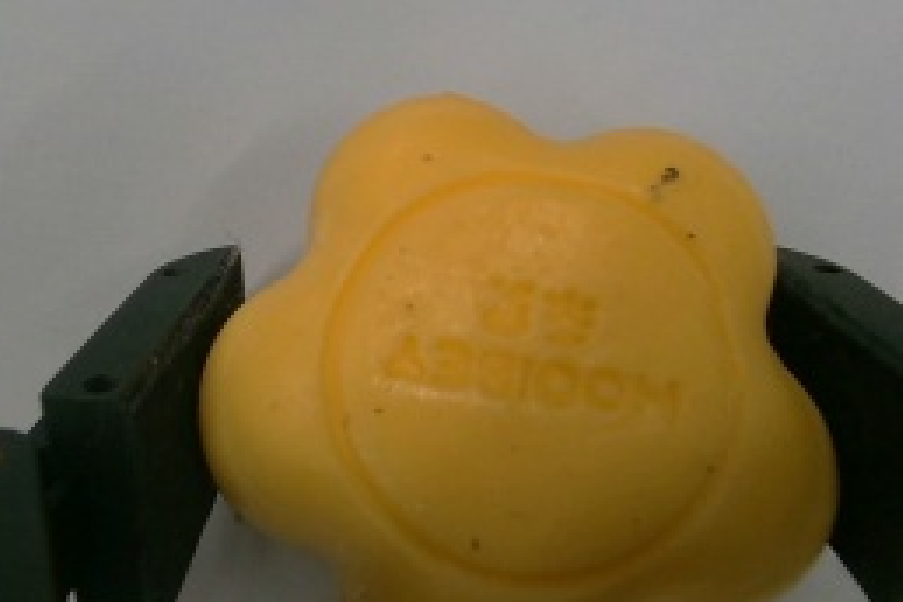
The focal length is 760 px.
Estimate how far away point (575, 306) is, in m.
0.064
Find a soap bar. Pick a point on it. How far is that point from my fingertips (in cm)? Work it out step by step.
Where the fingertips would meet: pixel (482, 295), depth ≈ 11.2 cm
Soap bar: pixel (512, 421), depth ≈ 6.3 cm
Forward = object depth − fingertip depth = 6.3 − 11.2 = -4.9 cm
Right of the fingertips ≈ -0.2 cm
Down from the fingertips ≈ 0.8 cm
Total distance = √(forward² + right² + down²) = √((-4.9)² + (-0.2)² + 0.8²) = 5.0 cm
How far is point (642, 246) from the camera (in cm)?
6.6
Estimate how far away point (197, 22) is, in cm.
11.9
